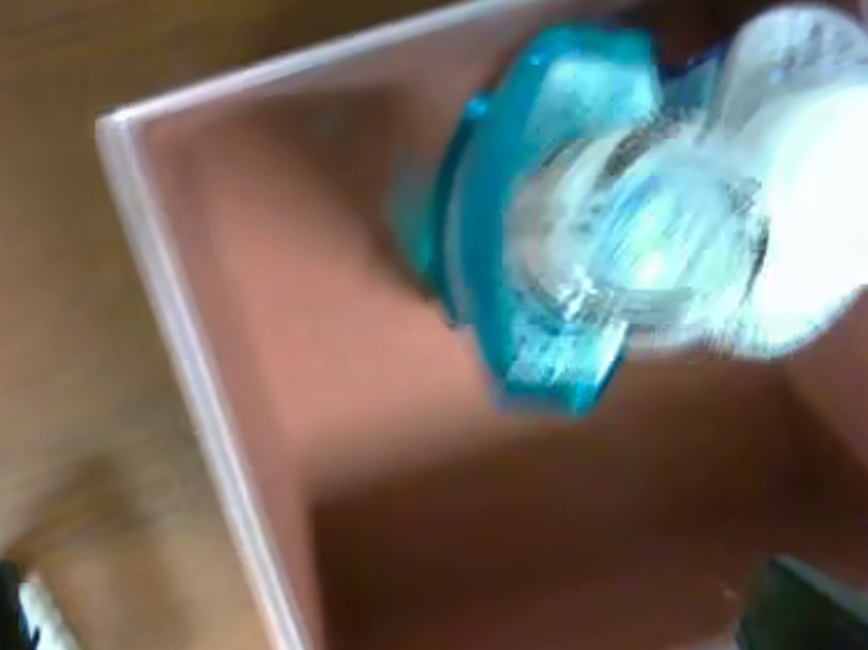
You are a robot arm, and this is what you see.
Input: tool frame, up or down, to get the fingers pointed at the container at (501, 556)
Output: down
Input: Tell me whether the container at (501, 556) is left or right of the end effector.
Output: right
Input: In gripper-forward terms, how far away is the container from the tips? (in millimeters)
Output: 158 mm
